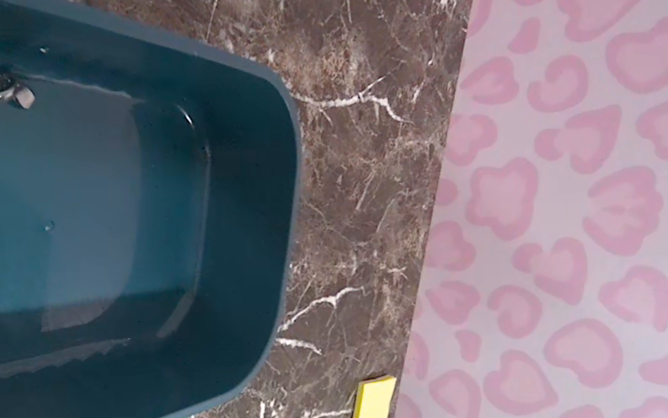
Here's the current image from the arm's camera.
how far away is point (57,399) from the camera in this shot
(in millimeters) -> ~234 millimeters
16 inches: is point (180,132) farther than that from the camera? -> no
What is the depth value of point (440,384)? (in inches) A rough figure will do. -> ~31 inches
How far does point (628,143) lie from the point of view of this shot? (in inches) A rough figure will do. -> ~28 inches
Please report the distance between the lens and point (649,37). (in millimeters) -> ~713 millimeters
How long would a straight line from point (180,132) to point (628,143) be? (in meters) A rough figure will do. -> ~0.55 meters
